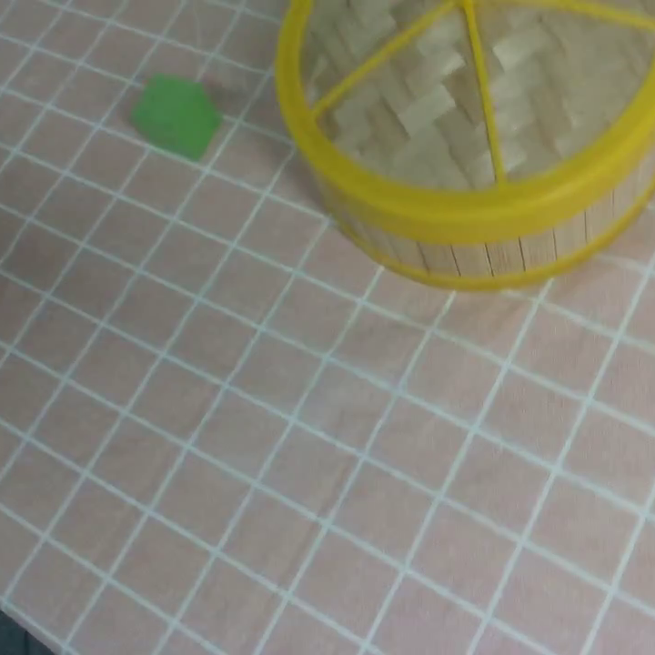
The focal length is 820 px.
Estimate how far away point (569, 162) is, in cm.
41.7
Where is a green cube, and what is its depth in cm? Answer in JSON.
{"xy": [175, 115], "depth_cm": 53.8}
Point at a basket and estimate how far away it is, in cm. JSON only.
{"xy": [481, 110], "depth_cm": 43.0}
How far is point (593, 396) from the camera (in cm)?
45.0
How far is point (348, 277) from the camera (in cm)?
50.8
